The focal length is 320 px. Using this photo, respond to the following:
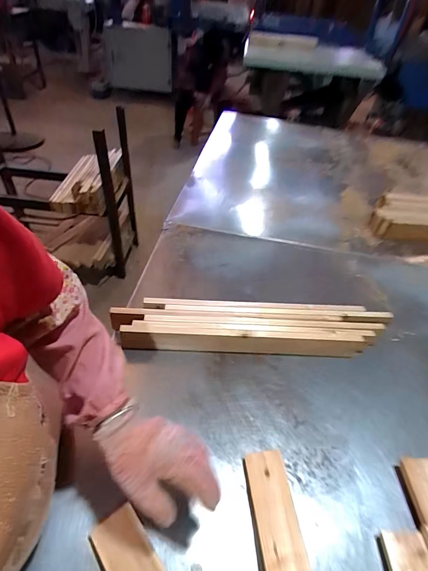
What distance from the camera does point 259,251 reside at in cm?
92.7

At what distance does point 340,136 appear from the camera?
57.81 inches

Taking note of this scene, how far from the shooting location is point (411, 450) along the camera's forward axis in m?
0.574

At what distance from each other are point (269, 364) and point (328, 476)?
0.221m

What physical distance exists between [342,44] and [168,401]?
2.087 m

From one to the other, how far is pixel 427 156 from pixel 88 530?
1626mm

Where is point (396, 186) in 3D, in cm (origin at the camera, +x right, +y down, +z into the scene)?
(70.9, -38.5, 126.2)

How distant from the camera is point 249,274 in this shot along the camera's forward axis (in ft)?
2.828

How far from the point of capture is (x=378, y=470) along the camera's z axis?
54.6 centimetres

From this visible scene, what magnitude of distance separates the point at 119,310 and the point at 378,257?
0.727m

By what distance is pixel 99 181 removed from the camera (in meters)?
1.512

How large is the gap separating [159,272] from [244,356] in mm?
334

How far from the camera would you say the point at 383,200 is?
1014 mm

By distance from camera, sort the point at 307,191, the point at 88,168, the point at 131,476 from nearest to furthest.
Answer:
1. the point at 131,476
2. the point at 307,191
3. the point at 88,168

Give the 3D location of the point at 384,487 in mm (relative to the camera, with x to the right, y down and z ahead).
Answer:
(277, 328, 528)

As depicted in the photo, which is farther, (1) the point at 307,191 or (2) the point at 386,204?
(1) the point at 307,191

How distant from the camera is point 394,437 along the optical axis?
589 mm

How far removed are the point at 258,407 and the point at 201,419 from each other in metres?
0.108

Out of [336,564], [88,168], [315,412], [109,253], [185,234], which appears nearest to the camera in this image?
[336,564]

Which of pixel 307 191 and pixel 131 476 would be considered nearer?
pixel 131 476

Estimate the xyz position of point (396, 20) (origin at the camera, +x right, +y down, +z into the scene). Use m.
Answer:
(0.783, -1.137, 1.392)

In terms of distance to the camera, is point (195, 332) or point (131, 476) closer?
point (131, 476)

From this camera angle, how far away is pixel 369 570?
0.447 metres
